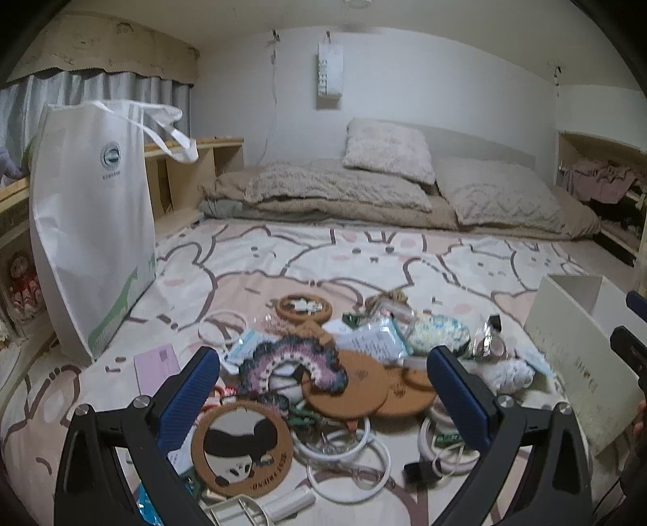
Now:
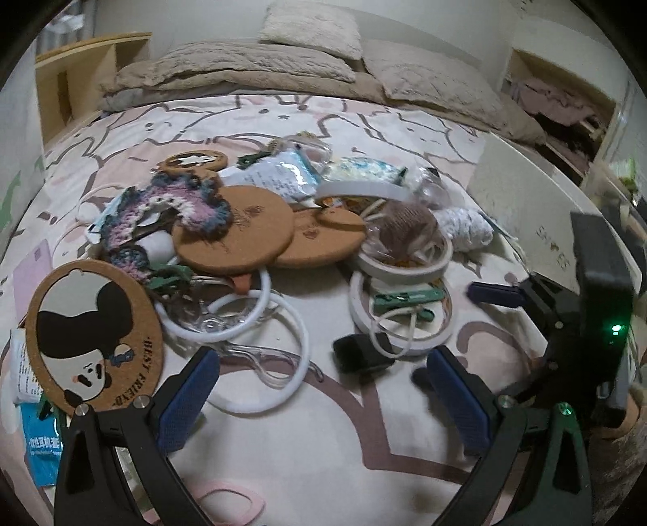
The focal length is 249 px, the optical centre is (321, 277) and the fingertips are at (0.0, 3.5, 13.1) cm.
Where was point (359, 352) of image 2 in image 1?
[419, 471]
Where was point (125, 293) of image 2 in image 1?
[275, 426]
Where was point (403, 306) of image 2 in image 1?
[455, 442]
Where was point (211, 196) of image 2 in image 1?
[334, 365]
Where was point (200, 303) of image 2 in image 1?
[322, 434]
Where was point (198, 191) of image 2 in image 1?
[322, 356]
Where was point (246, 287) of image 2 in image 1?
[354, 428]
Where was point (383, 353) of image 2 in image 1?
[437, 473]
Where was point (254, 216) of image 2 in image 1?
[362, 379]
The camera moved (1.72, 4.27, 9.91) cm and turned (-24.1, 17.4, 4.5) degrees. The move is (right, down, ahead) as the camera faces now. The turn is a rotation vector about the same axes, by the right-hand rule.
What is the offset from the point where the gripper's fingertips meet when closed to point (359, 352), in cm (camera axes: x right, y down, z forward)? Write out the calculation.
Same point in image 1: (419, 471)
Lens distortion: too large to triangulate
Estimated depth ~ 13.4 cm
Right of the camera ~ 2.1 cm
Down from the camera ~ 4.2 cm
Offset = (right, down, depth) - fingertips = (2.1, 4.2, 13.4) - (0.0, 3.5, 13.1) = (2.1, 0.7, 0.3) cm
Between the fingers? maybe
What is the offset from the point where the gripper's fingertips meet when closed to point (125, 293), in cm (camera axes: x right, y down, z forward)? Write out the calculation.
Same point in image 1: (275, 426)
Lens distortion: too large to triangulate
Estimated depth ~ 11.2 cm
Right of the camera ~ -11.4 cm
Down from the camera ~ 1.0 cm
Offset = (right, down, depth) - fingertips = (-11.4, 1.0, 11.2) - (0.0, 3.5, 13.1) = (-11.4, -2.5, -1.9) cm
Between the fingers? no
